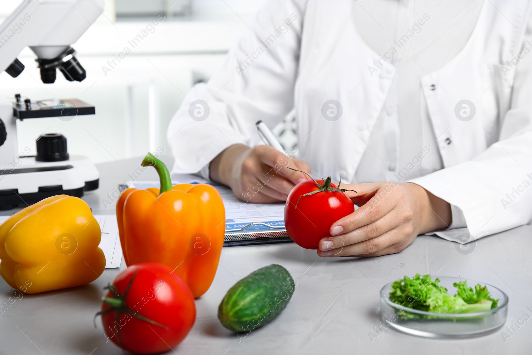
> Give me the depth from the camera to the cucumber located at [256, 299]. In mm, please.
The depth is 586 mm.
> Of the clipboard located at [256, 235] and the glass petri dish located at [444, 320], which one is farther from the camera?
That would be the clipboard.
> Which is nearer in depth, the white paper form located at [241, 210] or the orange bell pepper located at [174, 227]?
Looks like the orange bell pepper.
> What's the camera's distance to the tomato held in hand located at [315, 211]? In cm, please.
Its depth is about 71.9 cm.
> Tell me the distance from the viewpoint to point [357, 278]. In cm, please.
69.5 cm from the camera.
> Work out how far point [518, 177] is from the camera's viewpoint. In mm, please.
I'd say 862 mm.
